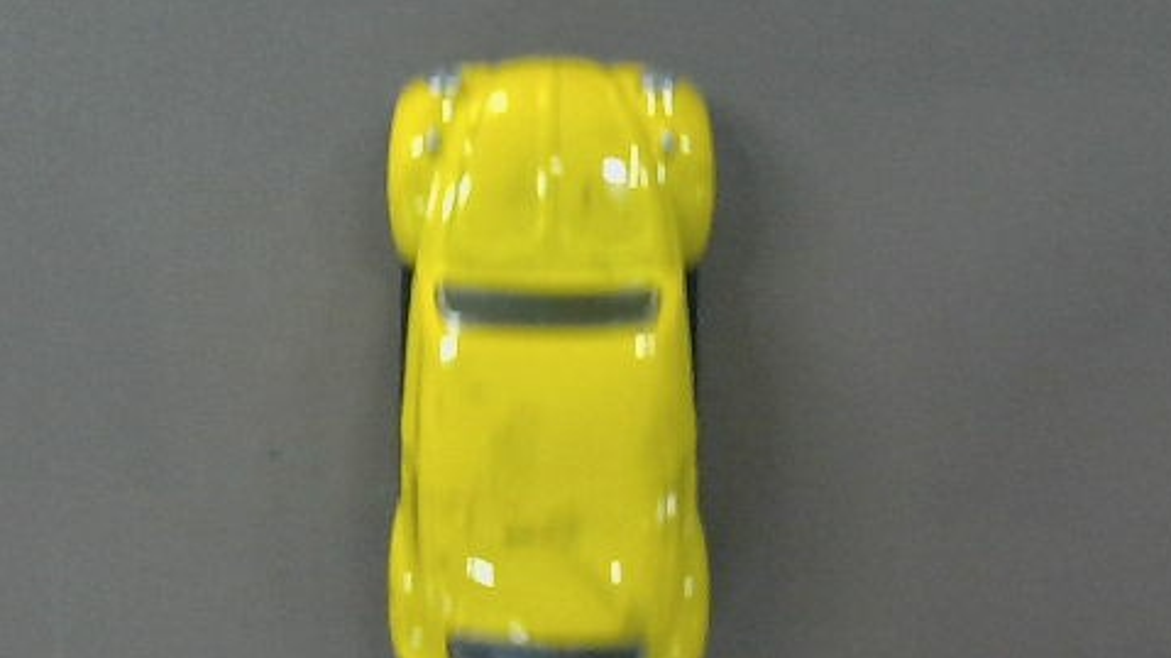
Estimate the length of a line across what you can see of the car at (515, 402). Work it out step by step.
Physical size: about 4.0 cm
Edges: (402, 402), (693, 402)
Size in the image = 693 - 402 = 291 px
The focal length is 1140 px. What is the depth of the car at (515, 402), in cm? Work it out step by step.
Distance = focal length * physical size / size in the image = 1140 * 4.0 / 291 = 15.7 cm
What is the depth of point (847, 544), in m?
0.180
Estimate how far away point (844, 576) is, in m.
0.180
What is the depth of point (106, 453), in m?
0.189
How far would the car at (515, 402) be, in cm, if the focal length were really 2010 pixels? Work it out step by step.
Distance = focal length * physical size / size in the image = 2010 * 4.0 / 291 = 27.6 cm
